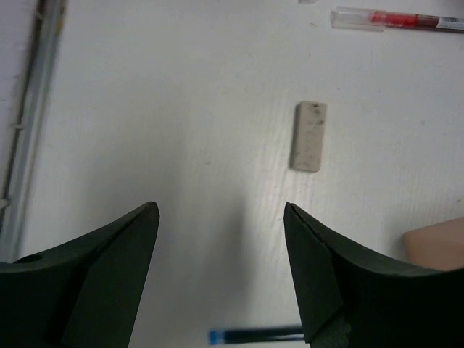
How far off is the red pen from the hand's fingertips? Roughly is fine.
around 201 mm
